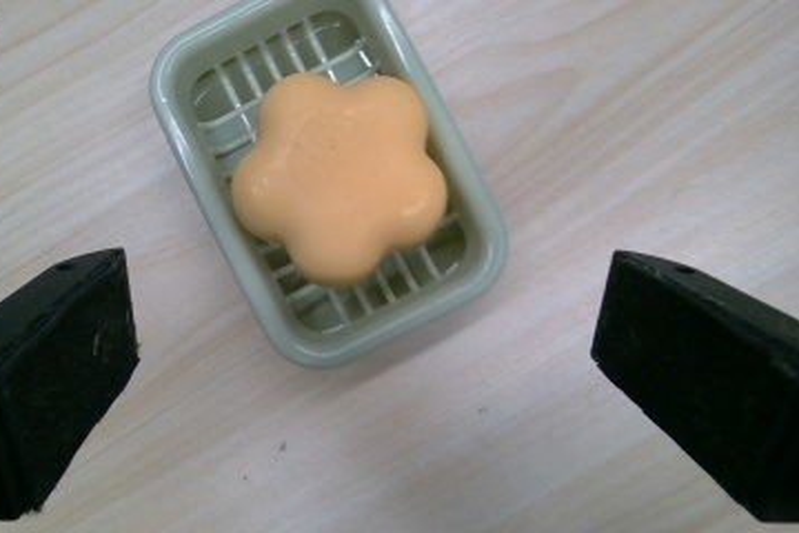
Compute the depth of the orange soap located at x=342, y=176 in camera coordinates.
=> I'd say 14.1 cm.
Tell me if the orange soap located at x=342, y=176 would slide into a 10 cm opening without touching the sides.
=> yes
